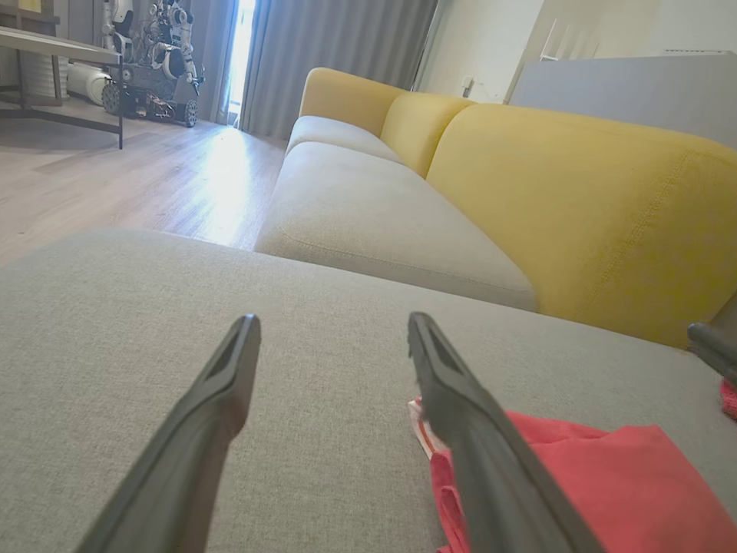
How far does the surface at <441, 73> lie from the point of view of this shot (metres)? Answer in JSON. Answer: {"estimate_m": 2.810}
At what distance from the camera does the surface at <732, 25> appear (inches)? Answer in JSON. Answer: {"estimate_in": 46.0}
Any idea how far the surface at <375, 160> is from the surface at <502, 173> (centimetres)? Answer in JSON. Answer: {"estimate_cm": 52.2}
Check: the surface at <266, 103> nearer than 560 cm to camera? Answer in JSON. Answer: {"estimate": true}
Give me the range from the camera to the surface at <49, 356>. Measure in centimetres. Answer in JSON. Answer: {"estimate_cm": 23.4}
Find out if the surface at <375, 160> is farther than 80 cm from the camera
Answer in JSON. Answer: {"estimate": true}
